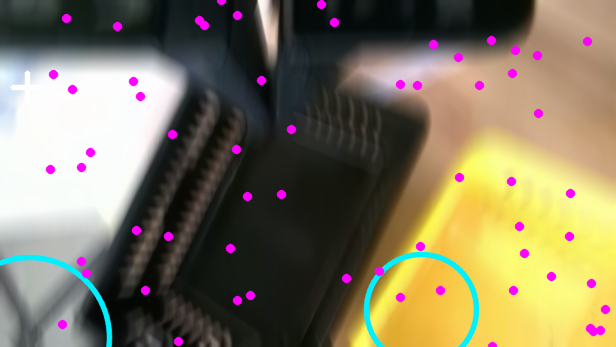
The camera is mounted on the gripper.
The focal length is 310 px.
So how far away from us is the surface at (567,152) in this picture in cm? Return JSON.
{"value_cm": 28.8}
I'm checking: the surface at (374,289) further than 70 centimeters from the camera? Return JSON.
{"value": false}
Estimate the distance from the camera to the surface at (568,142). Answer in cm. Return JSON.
{"value_cm": 28.9}
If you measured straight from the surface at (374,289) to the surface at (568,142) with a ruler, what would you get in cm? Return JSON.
{"value_cm": 23.0}
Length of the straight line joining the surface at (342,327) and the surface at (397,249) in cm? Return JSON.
{"value_cm": 9.8}
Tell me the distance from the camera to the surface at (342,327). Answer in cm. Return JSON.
{"value_cm": 31.7}
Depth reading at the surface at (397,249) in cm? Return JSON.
{"value_cm": 31.5}
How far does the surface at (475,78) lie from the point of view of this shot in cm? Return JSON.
{"value_cm": 32.2}
